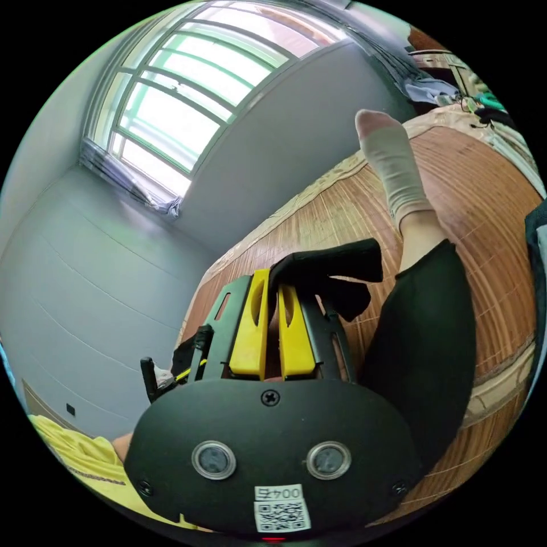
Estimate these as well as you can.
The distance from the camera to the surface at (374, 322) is 266 mm.
